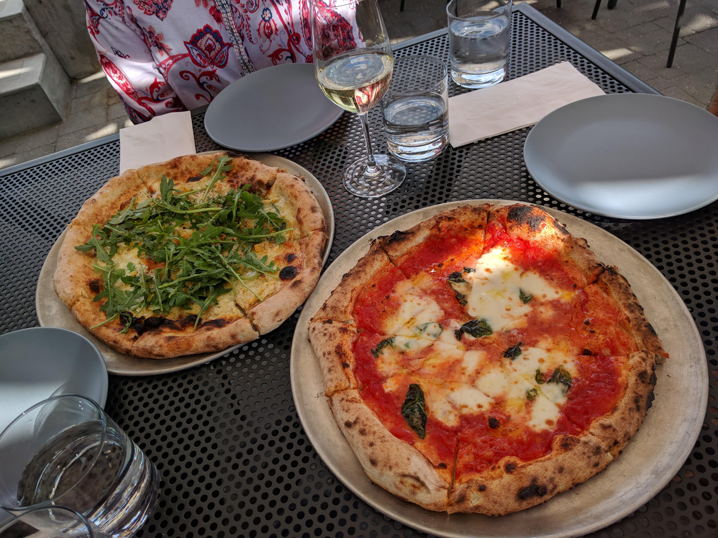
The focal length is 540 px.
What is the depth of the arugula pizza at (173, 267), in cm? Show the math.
Endpoints: (59, 253), (324, 253)
Real span ~ 29.3 cm
Span in the image = 324 - 59 = 265 px
Distance = focal length * real span / span in the image = 540 * 29.3 / 265 = 59.7 cm
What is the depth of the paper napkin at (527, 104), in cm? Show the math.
Endpoints: (449, 140), (604, 92)
Real span ~ 21.0 cm
Span in the image = sqrt((604 - 449)**2 + (140 - 92)**2) = 162 px
Distance = focal length * real span / span in the image = 540 * 21.0 / 162 = 70.0 cm
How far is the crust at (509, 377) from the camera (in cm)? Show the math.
Endpoints: (316, 357), (668, 357)
Real span ~ 30.1 cm
Span in the image = 668 - 316 = 352 px
Distance = focal length * real span / span in the image = 540 * 30.1 / 352 = 46.2 cm
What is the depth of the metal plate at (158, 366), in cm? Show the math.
Endpoints: (39, 324), (331, 203)
Real span ~ 35.5 cm
Span in the image = sqrt((331 - 39)**2 + (324 - 203)**2) = 316 px
Distance = focal length * real span / span in the image = 540 * 35.5 / 316 = 60.7 cm
